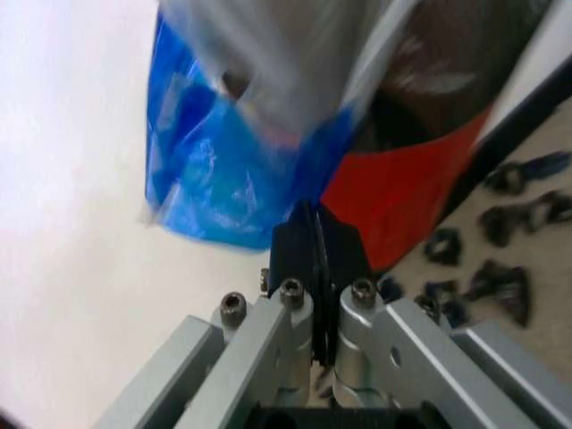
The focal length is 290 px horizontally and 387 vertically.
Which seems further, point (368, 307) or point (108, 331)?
point (108, 331)

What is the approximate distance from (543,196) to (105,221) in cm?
65.6

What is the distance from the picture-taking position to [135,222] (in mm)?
449

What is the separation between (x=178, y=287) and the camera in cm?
48.6

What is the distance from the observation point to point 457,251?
1.494 ft

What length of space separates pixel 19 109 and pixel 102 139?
10.5cm

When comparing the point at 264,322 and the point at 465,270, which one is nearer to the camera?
the point at 264,322

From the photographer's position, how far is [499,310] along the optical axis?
14.39 inches

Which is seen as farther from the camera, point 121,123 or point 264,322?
point 121,123

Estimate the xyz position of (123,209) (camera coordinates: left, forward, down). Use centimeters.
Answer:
(24.7, 44.3, -0.7)

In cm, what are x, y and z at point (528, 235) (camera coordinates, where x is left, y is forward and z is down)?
(-33.9, 39.8, 2.1)

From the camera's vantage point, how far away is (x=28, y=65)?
15.02 inches

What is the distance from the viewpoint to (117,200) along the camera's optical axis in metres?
0.439

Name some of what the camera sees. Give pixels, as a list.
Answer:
- small round black trash bin (402, 192)

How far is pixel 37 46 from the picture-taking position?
378mm

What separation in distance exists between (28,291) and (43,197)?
0.410 ft

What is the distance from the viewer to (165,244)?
0.464 m

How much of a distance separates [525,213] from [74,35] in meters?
0.658
